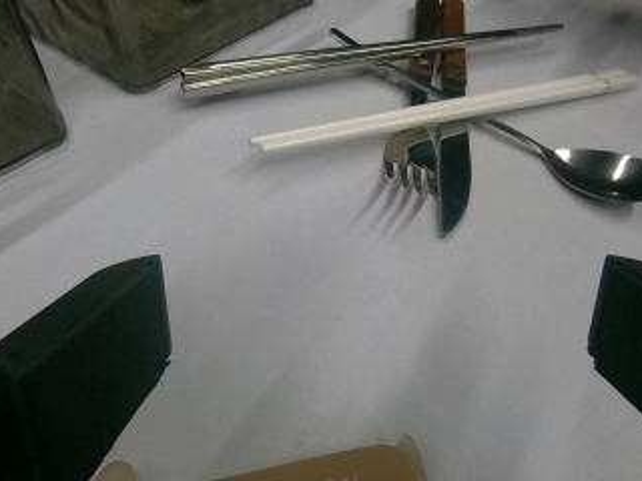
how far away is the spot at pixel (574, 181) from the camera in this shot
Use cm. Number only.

19.7

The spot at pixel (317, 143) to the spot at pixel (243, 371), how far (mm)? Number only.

102

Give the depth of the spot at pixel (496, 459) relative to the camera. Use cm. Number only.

12.7

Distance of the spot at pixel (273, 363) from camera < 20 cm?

Yes.

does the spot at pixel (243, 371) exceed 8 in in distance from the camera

No.

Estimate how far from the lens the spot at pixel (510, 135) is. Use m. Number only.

0.221

